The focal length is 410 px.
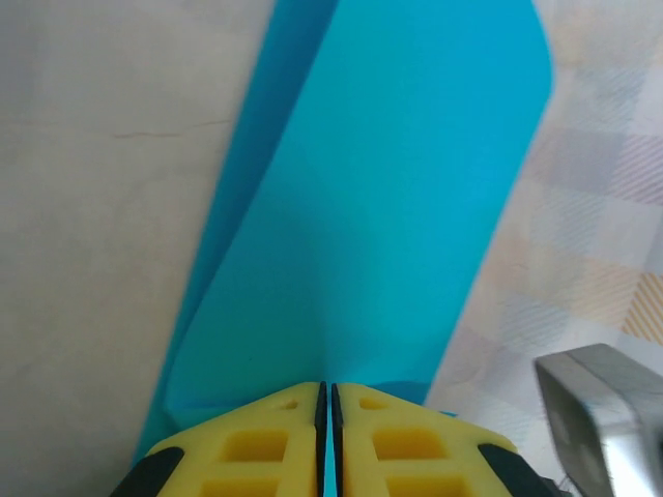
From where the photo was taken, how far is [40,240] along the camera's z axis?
0.050m

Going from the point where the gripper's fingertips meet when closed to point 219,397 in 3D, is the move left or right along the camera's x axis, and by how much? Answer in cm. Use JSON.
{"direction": "left", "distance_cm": 2.1}

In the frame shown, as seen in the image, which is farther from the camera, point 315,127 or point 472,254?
point 472,254

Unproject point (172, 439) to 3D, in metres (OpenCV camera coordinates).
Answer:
(-0.025, 0.031, 0.065)

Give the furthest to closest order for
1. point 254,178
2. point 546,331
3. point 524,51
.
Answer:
point 546,331 → point 524,51 → point 254,178

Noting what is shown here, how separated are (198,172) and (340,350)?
5.6 centimetres

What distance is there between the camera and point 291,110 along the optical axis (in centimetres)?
7.0

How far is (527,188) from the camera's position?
0.514ft

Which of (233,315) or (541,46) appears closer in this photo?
(233,315)

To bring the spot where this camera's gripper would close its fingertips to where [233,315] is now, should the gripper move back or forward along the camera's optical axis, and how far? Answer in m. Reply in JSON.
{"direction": "back", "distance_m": 0.019}

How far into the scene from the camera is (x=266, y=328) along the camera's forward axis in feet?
0.263

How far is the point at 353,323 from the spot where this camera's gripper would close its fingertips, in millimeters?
19

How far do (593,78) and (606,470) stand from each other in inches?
6.13

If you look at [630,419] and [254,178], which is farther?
[630,419]

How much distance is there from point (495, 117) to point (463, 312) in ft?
0.221

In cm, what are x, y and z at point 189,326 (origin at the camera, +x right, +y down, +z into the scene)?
(-2.3, 1.3, 6.8)

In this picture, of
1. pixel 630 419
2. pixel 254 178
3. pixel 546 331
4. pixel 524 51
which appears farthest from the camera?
pixel 546 331

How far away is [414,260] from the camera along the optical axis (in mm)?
110

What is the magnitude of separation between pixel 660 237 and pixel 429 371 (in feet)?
1.815

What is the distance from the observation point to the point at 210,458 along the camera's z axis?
6.1 cm

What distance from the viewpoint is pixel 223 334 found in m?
0.073

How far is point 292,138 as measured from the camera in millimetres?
72

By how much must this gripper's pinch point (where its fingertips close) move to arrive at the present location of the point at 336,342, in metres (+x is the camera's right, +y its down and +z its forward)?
(0.002, -0.013, 0.003)

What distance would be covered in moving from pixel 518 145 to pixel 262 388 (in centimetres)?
11.1

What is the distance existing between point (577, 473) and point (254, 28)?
148mm

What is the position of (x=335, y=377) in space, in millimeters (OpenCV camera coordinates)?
(2, 31, 100)

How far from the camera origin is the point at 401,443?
0.071m
